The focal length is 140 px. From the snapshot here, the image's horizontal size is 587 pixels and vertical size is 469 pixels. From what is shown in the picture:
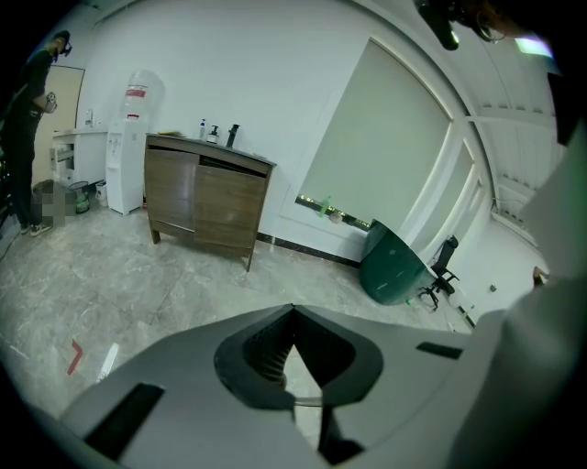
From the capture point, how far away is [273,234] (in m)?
1.394

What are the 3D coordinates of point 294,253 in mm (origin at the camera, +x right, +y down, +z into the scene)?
(35, 180, 1468)

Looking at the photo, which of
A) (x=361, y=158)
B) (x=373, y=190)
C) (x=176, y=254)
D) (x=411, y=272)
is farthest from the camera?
(x=373, y=190)

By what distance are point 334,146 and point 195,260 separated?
4.983ft

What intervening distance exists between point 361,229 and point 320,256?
2.089ft

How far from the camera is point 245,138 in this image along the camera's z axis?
37.02 inches

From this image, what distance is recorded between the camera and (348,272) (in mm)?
1538

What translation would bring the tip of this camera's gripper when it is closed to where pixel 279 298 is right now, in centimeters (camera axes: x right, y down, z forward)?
(-9.3, 37.4, 79.8)

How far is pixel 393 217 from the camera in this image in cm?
156.3

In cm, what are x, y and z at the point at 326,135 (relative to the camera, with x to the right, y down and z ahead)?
(32.3, -93.1, 108.1)

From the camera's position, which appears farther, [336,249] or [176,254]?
[336,249]

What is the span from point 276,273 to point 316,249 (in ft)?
1.973

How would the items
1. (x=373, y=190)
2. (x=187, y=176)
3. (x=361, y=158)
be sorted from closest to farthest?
(x=187, y=176), (x=361, y=158), (x=373, y=190)

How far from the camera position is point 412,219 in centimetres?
151.5

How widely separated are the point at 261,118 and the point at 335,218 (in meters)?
1.148

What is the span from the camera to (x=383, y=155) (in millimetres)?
1172

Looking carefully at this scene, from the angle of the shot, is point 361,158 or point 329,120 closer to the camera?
point 329,120

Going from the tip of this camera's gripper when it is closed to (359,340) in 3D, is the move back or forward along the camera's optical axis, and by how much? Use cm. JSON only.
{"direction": "back", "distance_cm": 5.2}

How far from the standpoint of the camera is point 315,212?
142.3cm

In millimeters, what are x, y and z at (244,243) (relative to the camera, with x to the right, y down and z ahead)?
(-305, 43, 868)

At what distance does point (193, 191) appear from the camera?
63.6 cm

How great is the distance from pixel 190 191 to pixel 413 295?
2332 mm

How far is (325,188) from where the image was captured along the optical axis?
1341 mm

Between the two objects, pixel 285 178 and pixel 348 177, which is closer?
pixel 285 178

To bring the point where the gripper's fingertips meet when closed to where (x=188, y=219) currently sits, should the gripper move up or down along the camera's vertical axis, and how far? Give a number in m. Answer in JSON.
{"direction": "up", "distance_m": 0.162}

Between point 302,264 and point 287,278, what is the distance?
298mm

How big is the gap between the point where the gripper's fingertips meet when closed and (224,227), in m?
0.794
